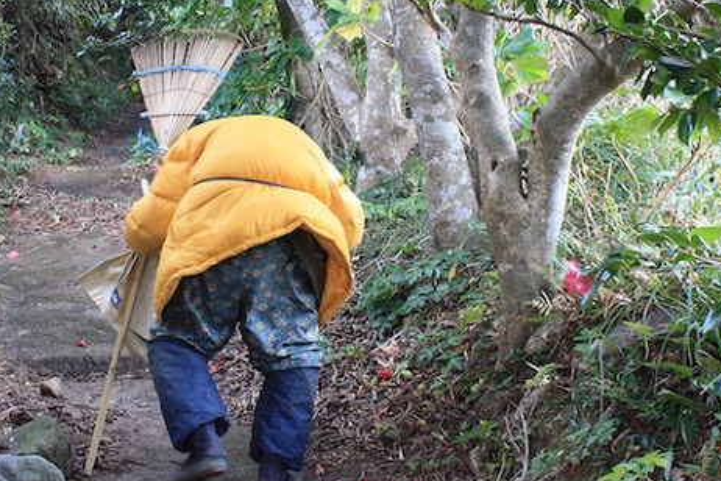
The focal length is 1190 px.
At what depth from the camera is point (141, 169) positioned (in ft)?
43.2

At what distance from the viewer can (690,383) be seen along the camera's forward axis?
4.01 meters

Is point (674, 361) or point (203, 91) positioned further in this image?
point (203, 91)

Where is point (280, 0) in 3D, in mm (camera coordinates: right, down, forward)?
(-706, -2112, 10337)

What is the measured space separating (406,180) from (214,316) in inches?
128

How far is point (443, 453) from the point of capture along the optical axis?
15.7 ft

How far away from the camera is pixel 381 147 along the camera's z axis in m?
8.27

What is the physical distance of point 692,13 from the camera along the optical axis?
13.0 ft

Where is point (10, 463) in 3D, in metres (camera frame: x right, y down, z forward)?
(-1.31, 0.84, 4.40)

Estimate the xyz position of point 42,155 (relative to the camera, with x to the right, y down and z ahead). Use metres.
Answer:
(-3.62, -0.97, 13.24)

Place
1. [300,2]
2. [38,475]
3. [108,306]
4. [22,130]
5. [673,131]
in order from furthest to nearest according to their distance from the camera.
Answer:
[22,130] > [300,2] > [673,131] > [108,306] > [38,475]

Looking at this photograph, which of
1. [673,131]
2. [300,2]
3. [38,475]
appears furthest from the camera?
[300,2]

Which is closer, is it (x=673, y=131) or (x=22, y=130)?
(x=673, y=131)

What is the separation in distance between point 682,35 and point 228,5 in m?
8.13

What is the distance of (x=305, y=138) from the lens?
16.5ft

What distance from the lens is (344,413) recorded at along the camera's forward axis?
5571 millimetres

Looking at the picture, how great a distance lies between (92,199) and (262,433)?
731cm

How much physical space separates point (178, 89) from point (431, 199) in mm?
2930

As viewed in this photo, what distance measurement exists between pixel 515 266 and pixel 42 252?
5061 millimetres

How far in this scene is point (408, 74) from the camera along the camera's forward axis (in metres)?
6.19

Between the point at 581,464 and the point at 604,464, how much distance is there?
10cm

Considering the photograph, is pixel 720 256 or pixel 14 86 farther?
pixel 14 86

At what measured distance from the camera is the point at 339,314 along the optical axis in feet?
22.2
